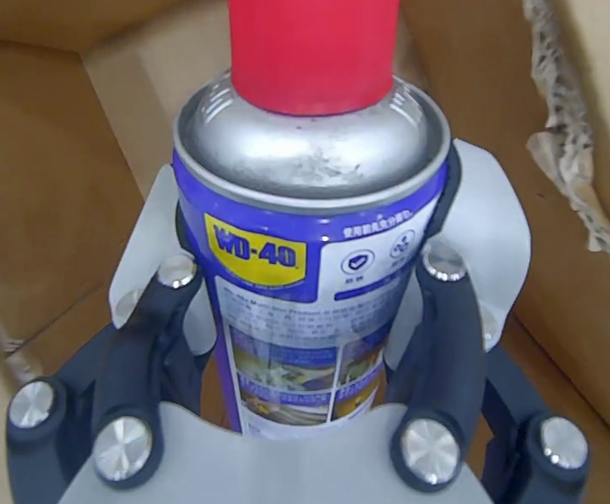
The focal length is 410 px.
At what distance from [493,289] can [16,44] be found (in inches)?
10.44

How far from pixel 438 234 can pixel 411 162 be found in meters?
0.020

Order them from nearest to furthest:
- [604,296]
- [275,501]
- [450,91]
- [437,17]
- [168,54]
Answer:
[275,501] < [604,296] < [437,17] < [450,91] < [168,54]

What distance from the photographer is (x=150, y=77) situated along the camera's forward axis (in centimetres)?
26.5

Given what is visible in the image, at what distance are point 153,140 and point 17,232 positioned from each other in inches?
4.83

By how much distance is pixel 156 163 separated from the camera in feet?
0.933

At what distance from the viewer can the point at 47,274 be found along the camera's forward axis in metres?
0.192

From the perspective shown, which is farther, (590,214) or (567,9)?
(590,214)

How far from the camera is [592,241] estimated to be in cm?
13.8

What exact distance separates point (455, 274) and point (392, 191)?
2.3 centimetres

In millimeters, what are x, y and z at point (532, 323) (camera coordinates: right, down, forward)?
(141, 44, 263)

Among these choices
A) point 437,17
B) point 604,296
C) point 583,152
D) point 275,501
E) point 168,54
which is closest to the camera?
point 275,501

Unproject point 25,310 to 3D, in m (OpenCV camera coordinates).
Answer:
(-0.121, 0.025, 0.176)

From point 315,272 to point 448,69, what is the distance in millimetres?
173

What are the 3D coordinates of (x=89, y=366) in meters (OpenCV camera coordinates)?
(-0.043, 0.023, 0.084)

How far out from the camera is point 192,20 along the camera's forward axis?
24.9 centimetres

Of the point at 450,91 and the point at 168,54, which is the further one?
the point at 168,54

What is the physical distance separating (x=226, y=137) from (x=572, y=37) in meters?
0.107

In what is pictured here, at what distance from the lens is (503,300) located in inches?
3.73

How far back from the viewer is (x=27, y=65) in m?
0.209

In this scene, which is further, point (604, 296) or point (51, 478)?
point (604, 296)

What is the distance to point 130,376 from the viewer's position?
74mm

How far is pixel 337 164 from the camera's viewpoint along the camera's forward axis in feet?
0.247
